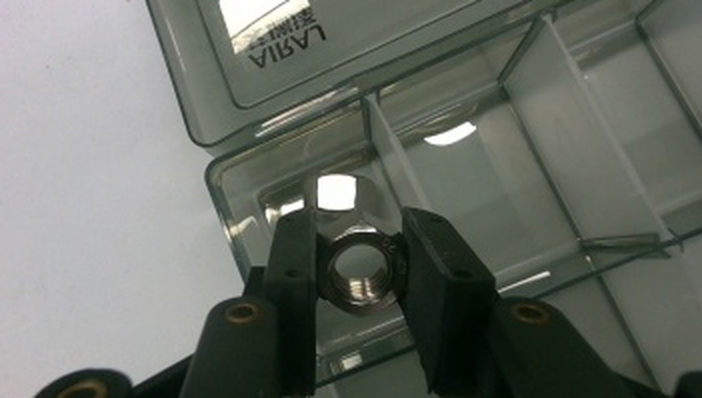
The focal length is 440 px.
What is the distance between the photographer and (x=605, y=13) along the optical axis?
0.501 feet

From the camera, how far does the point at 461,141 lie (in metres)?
0.154

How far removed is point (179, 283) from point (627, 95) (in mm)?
169

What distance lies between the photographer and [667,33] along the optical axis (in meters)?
0.145

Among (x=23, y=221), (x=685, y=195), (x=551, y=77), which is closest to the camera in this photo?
(x=551, y=77)

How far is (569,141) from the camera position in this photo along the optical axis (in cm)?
13.0

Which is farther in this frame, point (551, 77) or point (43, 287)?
point (43, 287)

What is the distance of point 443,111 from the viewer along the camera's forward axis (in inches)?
6.11

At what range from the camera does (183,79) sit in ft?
0.487

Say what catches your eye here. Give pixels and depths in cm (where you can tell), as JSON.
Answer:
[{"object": "box", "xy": [543, 85], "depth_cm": 12.9}, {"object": "shiny hex nut", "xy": [355, 275]}]

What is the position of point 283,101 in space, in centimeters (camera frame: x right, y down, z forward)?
(-2.3, -3.2, 14.3)

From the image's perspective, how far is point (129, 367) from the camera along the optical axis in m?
0.154

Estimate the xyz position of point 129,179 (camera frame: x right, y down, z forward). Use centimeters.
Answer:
(-8.7, -0.8, 16.4)

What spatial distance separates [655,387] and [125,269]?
0.608ft

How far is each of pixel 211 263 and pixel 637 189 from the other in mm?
133

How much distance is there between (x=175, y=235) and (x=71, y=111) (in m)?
0.070

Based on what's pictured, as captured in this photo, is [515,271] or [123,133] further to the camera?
[123,133]

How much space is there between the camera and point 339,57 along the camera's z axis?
144 mm
